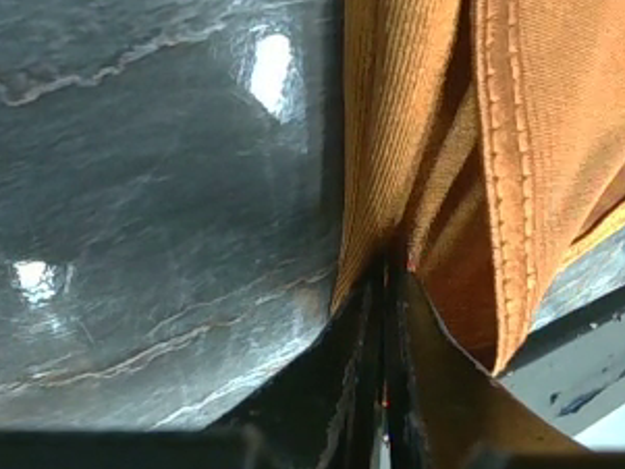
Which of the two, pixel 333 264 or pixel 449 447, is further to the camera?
pixel 333 264

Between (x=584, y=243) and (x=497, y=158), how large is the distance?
83mm

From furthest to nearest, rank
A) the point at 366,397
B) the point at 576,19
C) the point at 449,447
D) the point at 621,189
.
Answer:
the point at 621,189 → the point at 576,19 → the point at 366,397 → the point at 449,447

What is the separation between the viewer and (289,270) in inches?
5.28

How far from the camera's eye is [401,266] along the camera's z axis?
0.443ft

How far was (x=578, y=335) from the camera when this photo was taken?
0.267 metres

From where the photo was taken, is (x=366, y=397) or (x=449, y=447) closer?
(x=449, y=447)

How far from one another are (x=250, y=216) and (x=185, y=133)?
0.022 m

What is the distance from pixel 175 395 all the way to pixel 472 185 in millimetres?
62

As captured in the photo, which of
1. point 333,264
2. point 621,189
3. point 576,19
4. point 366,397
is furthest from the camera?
point 621,189

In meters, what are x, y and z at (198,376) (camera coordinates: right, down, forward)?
(-0.019, 0.024, 0.143)

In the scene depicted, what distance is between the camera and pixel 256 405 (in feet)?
0.291

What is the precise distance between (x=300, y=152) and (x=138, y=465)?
81 mm

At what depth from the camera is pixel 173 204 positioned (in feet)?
0.348

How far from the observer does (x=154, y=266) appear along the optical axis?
0.114 metres

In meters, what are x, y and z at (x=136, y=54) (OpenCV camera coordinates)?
(-0.018, -0.019, 0.085)

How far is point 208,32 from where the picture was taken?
8.8 cm

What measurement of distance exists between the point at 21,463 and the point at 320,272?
0.106m

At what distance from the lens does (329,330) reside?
0.113 m

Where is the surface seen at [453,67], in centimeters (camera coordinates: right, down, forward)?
(1.9, -2.2, 10.6)

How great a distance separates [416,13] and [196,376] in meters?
0.077

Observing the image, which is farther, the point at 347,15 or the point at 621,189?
the point at 621,189

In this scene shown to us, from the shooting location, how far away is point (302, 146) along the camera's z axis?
112mm
